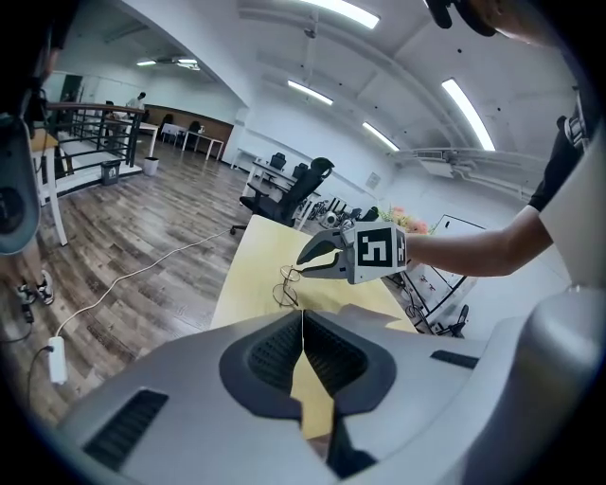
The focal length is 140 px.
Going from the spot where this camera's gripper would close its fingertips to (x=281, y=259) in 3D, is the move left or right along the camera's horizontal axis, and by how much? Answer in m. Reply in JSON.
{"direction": "left", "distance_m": 0.067}

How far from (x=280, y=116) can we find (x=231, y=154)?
2.199m

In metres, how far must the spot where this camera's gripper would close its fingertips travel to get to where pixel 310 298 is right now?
0.225

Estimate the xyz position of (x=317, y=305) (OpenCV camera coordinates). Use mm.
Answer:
(34, 149, 309)

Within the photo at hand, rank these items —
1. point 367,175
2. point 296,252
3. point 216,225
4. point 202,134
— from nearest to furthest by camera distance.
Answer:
point 296,252
point 216,225
point 202,134
point 367,175

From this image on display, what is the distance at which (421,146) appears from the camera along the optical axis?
319.1cm

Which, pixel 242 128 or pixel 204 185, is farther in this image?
pixel 242 128

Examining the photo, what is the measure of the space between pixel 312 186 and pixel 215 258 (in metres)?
1.191

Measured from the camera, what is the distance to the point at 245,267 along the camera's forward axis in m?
0.305

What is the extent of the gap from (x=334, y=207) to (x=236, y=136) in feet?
14.342

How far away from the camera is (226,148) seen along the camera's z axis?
4283mm

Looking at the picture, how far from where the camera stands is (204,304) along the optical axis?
2.693 feet

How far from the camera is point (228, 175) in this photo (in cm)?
352.2

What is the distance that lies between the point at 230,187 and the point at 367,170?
15.957 feet

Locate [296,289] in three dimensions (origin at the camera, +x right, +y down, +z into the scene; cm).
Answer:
(-1.4, 11.5, 32.5)

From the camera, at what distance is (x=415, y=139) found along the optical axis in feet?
10.366

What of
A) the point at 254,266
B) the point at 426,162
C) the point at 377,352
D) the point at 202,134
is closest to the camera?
the point at 377,352

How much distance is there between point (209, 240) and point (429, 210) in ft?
16.221

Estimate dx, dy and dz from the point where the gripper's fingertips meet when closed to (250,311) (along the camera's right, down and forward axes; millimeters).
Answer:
(-98, 69, 115)

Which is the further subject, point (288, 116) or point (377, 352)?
point (288, 116)

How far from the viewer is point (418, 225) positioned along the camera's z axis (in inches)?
14.59

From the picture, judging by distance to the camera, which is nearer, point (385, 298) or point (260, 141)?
point (385, 298)

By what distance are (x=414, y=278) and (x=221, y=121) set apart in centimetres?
740.9

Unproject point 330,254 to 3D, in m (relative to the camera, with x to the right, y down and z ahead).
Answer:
(0.114, 0.058, 0.577)

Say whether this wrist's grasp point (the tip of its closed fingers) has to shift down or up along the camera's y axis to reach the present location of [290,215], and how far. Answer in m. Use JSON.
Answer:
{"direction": "up", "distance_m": 0.309}

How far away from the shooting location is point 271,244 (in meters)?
0.434

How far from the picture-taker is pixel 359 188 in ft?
17.250
